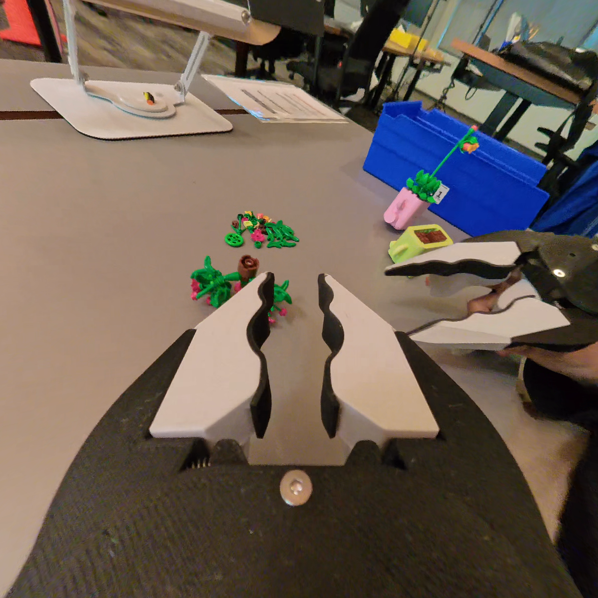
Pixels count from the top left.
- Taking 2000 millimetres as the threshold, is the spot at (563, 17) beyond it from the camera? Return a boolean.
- True
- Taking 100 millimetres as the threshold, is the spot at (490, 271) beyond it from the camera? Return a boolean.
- True
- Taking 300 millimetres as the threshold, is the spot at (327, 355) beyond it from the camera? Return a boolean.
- False
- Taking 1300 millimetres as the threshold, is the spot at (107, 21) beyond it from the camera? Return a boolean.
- True
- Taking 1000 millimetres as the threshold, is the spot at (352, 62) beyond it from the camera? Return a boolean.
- True
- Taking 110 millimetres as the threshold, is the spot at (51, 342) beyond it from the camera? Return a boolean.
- True
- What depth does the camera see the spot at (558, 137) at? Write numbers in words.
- One thousand one hundred fifty-eight millimetres.
